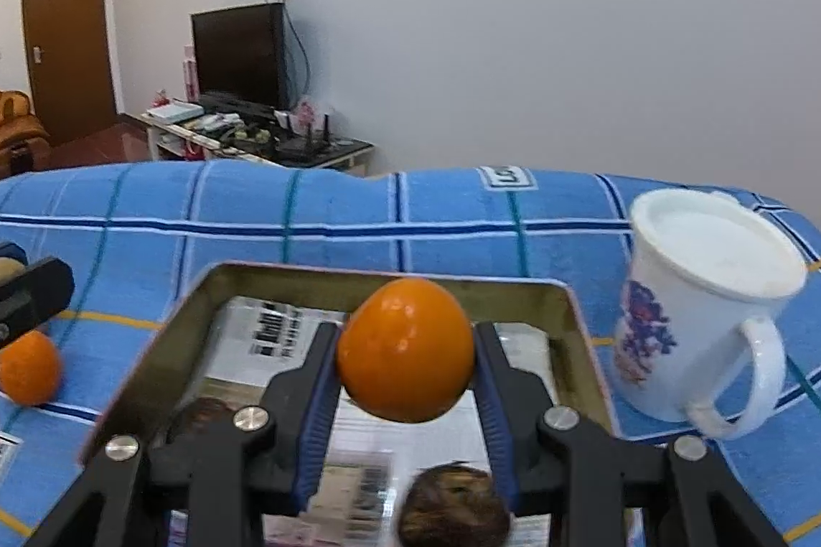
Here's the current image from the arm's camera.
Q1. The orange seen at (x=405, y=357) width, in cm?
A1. 3.5 cm

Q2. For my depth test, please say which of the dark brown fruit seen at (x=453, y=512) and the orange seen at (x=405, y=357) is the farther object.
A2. The dark brown fruit

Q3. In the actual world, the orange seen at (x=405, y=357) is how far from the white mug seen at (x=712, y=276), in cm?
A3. 13.1 cm

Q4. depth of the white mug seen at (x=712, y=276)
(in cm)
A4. 14.2 cm

